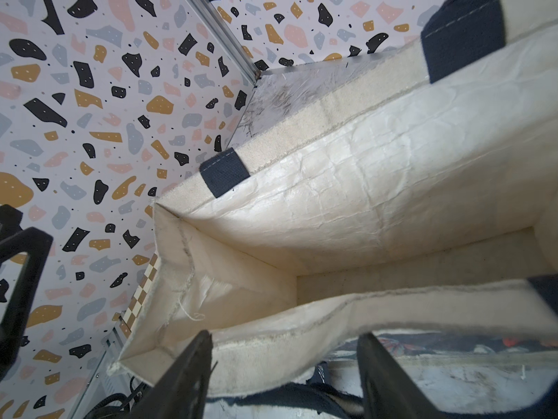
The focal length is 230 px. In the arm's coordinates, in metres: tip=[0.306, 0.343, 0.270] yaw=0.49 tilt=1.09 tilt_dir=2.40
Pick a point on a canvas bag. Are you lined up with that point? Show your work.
Canvas bag: pixel (436, 157)
Spot straight below the gripper: (320, 345)
Error right in the picture ≈ 0.081 m
Error up in the picture ≈ 0.118 m
Picture right, in the arm's axes = (cos(yaw), sin(yaw)) = (cos(0.49), sin(0.49)) = (0.882, 0.471)
Picture up, in the arm's axes = (-sin(yaw), cos(yaw)) = (-0.471, 0.882)
Move = error right × picture right + error up × picture up = 0.081 × (0.882, 0.471) + 0.118 × (-0.471, 0.882) = (0.016, 0.142) m
Target = tip + move = (0.306, 0.343) + (0.016, 0.142) = (0.322, 0.485) m
Distance to move = √(0.016² + 0.142²) = 0.143 m
Lined up (within 0.02 m)? 0.143 ≥ 0.02, so no
